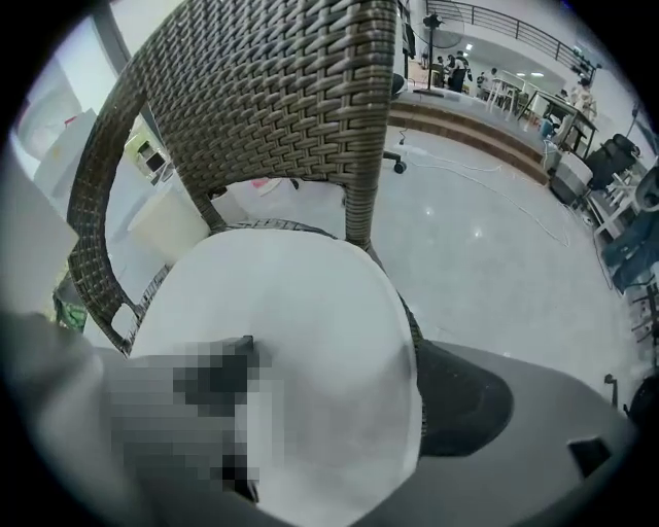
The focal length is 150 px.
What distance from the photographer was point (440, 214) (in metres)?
0.578

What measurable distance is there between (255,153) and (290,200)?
0.598 metres

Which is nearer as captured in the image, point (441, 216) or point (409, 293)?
point (409, 293)

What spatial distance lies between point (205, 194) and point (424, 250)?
1.986 ft

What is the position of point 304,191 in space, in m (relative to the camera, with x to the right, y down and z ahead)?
(-0.137, -0.345, 0.697)

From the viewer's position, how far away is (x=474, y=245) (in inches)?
18.97

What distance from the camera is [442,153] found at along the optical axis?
846 millimetres

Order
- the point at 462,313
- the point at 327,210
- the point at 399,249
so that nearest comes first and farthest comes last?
the point at 462,313, the point at 399,249, the point at 327,210

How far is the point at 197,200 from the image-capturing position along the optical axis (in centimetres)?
16.4

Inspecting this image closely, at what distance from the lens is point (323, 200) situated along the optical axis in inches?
25.86

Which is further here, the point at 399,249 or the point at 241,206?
the point at 241,206

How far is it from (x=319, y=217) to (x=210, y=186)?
480 mm

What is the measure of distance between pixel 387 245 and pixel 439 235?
0.218m

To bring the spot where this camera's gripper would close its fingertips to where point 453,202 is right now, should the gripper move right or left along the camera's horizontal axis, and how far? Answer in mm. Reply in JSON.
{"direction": "right", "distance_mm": 584}

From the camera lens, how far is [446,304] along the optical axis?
40.7 centimetres

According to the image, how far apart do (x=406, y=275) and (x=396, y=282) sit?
42mm

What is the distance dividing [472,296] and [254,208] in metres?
0.931

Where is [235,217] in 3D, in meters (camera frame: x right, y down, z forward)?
(-0.505, -0.241, 0.711)

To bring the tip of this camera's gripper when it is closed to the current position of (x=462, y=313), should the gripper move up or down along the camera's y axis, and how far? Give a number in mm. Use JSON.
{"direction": "down", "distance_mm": 97}

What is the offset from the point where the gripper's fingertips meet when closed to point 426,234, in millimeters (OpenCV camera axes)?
(366, -168, 432)

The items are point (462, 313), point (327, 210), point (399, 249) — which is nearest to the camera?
point (462, 313)

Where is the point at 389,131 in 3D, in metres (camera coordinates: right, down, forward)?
(0.504, -1.184, 1.088)

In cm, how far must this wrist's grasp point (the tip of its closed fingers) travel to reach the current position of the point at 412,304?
41.0

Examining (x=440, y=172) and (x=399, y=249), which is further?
(x=440, y=172)

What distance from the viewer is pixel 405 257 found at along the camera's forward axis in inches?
19.88

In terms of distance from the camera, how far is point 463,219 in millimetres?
549

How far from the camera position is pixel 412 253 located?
50.8 centimetres
